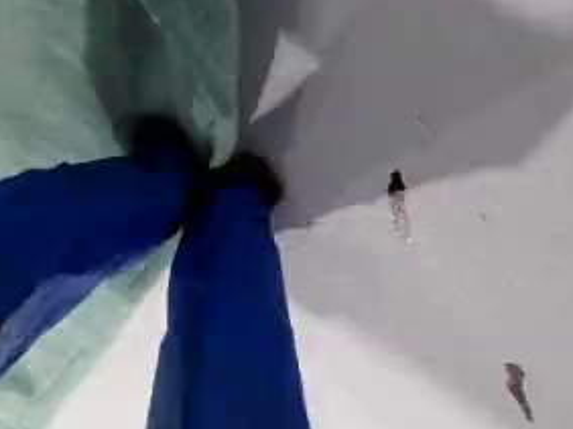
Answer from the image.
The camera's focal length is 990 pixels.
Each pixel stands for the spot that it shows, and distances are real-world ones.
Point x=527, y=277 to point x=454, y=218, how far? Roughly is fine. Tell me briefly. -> The distance separating point x=527, y=277 and point x=454, y=218 is roughly 1 centimetre.
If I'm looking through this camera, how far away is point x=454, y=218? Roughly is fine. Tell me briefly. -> The camera sees point x=454, y=218 at a depth of 12 centimetres.
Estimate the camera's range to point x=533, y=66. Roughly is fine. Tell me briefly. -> Measured from the camera, point x=533, y=66 is 10 centimetres away.
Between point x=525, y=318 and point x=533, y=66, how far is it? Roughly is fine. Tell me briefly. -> The 3D distance between point x=533, y=66 and point x=525, y=318 comes to 3 centimetres.
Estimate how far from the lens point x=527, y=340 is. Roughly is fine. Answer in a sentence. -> In this image, the depth of point x=527, y=340 is roughly 12 centimetres.
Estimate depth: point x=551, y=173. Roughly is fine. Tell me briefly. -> The z-distance from the camera to point x=551, y=173 is 11 centimetres.
